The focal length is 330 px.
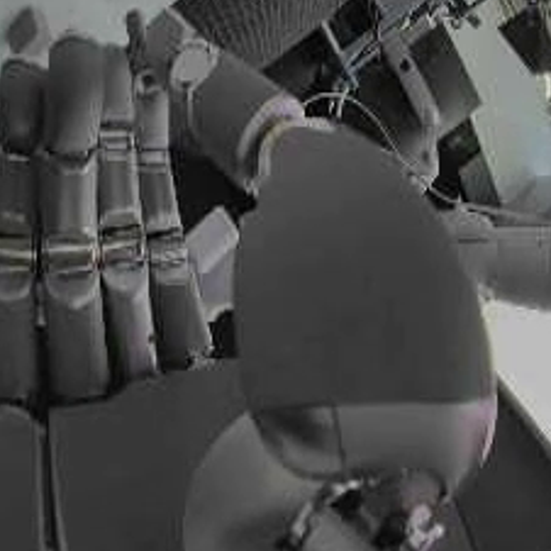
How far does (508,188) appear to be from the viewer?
2.98m

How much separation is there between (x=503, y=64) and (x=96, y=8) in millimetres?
3435

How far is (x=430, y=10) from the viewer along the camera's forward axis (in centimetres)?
110.7

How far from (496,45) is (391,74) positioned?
2.23 meters

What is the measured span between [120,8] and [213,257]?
18.3cm

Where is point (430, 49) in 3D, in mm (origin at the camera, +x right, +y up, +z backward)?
(636, 657, -1081)

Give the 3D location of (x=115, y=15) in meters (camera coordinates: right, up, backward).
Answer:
(-0.111, 0.143, -0.177)

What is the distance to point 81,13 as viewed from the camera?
15.0cm

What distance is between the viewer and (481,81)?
2.55m

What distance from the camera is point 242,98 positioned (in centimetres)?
7.8

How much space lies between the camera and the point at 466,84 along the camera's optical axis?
106.6cm

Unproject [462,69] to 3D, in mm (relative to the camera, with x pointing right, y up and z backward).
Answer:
(744, 576, -1050)

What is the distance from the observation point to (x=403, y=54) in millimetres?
1047

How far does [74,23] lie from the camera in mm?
152

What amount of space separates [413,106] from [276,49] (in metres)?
0.76

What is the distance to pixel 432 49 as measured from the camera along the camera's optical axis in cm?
107.8
